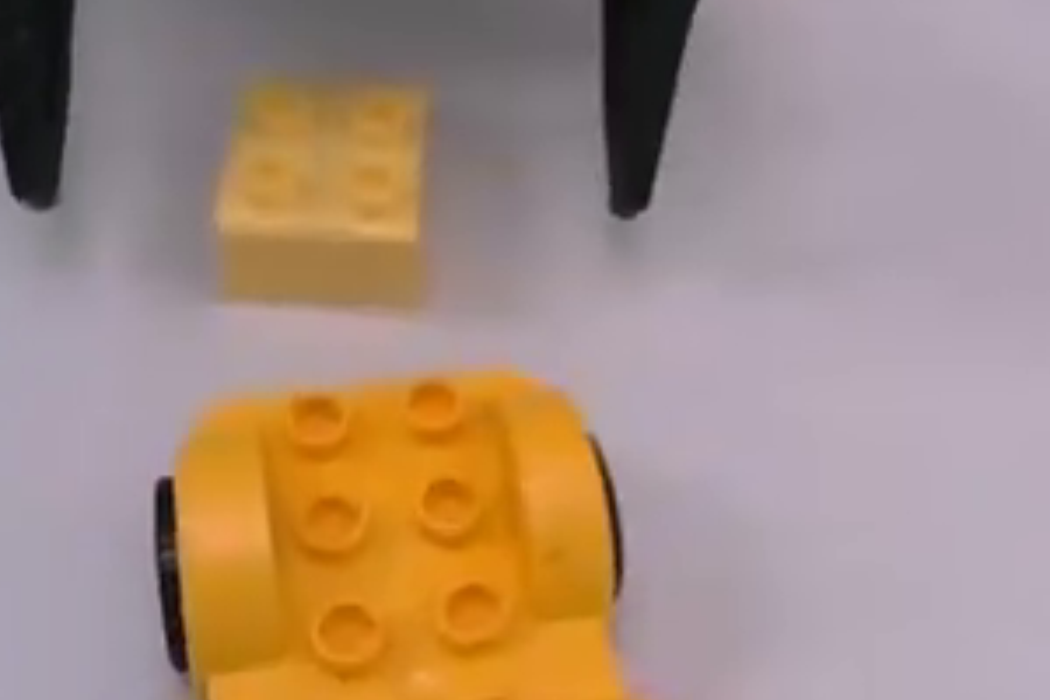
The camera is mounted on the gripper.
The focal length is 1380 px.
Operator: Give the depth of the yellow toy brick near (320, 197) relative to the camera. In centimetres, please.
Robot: Close to 22.3cm.
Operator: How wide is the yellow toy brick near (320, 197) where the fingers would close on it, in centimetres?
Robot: 3.3cm, roughly.
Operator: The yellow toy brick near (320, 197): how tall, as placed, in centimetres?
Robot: It's 2.1cm tall.
